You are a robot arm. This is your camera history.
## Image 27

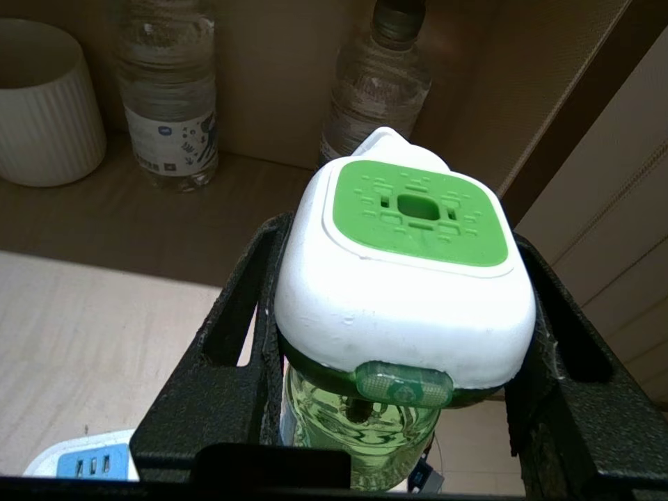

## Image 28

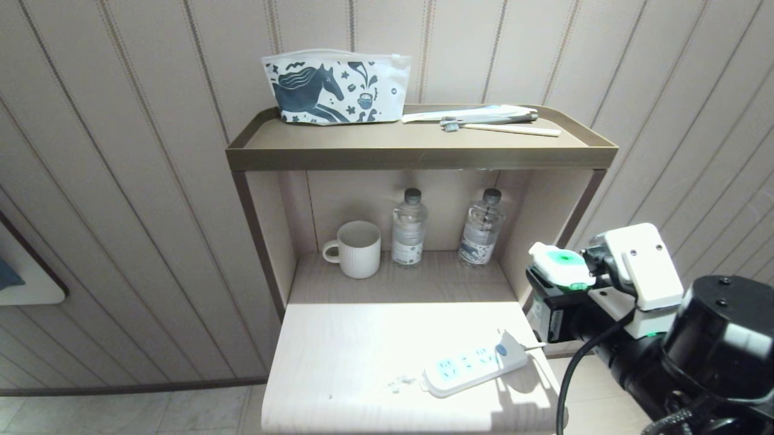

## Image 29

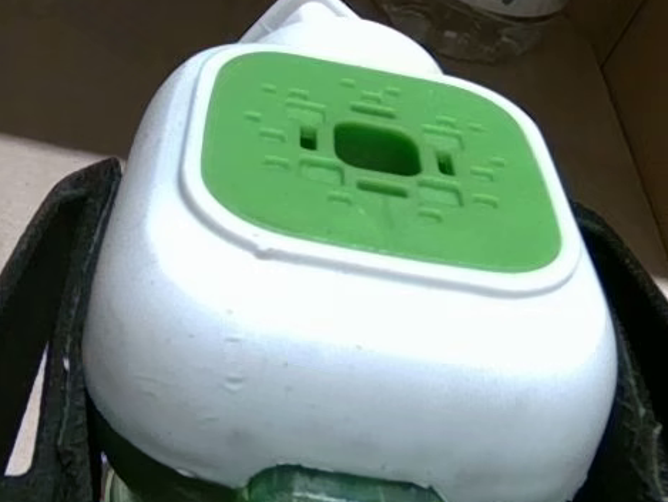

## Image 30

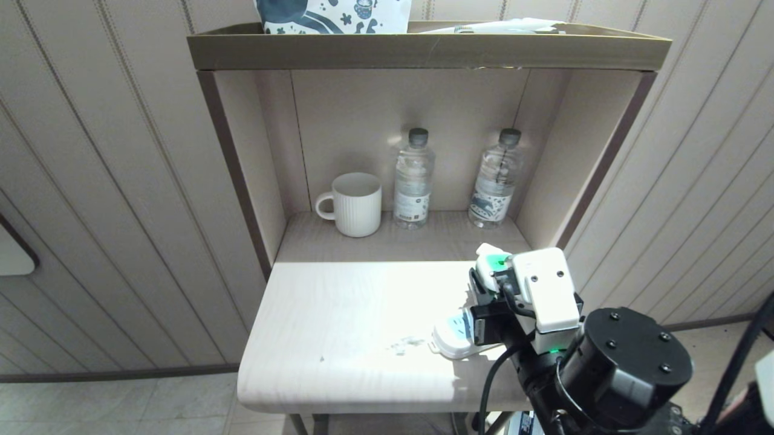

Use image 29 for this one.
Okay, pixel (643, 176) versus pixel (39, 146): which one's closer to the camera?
Pixel (39, 146)
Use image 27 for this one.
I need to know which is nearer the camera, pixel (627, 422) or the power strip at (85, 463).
Pixel (627, 422)
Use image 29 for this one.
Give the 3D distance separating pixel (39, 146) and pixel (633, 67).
20.9 cm
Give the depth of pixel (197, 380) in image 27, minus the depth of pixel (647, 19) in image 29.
-25.3 cm
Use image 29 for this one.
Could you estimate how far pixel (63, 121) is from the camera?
23.4 cm
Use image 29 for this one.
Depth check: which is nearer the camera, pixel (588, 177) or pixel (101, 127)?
Pixel (101, 127)
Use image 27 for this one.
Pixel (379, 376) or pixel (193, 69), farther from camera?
Pixel (193, 69)
